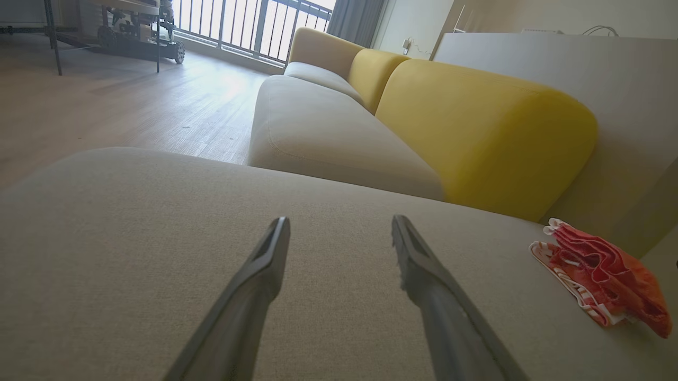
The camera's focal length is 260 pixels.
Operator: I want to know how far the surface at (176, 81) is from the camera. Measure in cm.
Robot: 176.5 cm
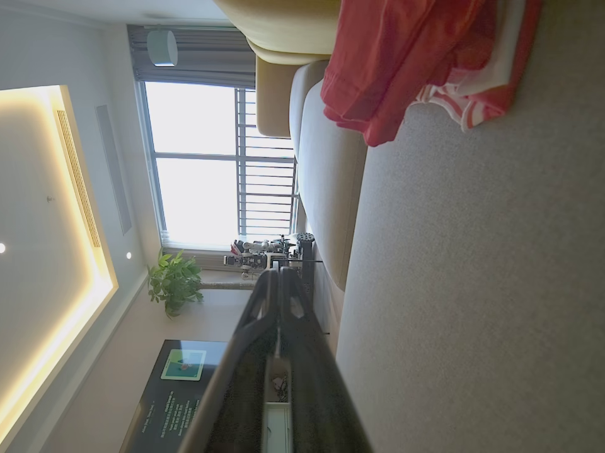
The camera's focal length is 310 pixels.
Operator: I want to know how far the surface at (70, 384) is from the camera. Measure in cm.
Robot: 237.9 cm
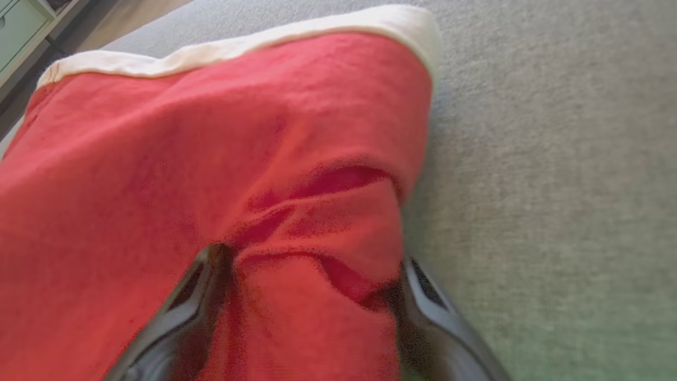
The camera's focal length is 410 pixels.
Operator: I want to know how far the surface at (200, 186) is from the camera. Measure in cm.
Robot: 9.5 cm
